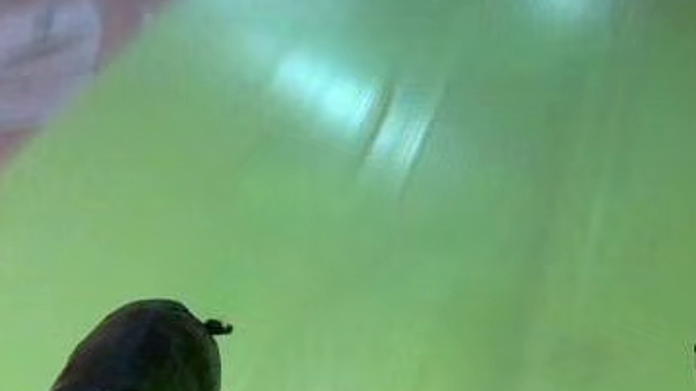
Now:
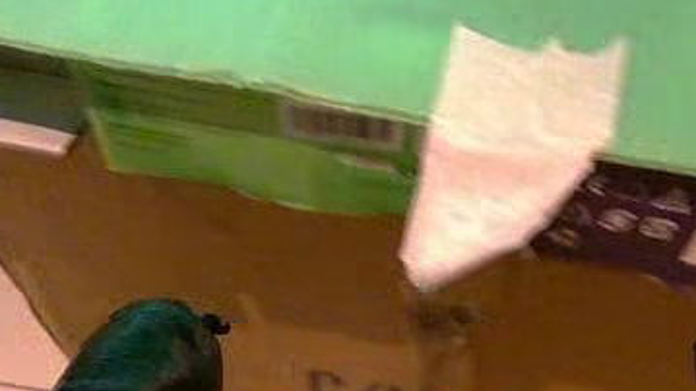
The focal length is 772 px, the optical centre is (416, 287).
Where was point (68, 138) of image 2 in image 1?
out of view
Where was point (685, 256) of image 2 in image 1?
out of view
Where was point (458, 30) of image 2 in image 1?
out of view
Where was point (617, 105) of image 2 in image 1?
out of view
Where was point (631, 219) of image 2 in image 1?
out of view
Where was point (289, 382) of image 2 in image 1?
out of view
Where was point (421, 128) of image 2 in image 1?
out of view
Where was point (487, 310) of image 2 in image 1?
out of view
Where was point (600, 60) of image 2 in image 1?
out of view
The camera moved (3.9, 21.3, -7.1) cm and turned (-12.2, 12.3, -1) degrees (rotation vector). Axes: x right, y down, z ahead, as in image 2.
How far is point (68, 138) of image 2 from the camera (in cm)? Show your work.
Same point in image 1: out of view, so can't triangulate
Depth by eye ≈ 21.1 cm
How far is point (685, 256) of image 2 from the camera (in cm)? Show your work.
Same point in image 1: out of view, so can't triangulate
Depth by eye ≈ 21.5 cm
